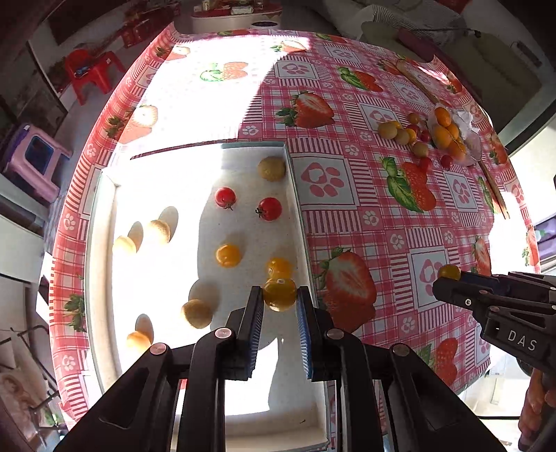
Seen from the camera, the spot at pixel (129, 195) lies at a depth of 19.9 cm.
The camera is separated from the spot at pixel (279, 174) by 20.7 cm.
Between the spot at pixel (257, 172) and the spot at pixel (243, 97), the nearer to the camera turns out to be the spot at pixel (257, 172).
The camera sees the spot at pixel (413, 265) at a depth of 21.0 cm.
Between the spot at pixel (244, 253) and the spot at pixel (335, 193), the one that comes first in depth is the spot at pixel (244, 253).
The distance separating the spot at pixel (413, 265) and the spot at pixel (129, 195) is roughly 33.4 cm.
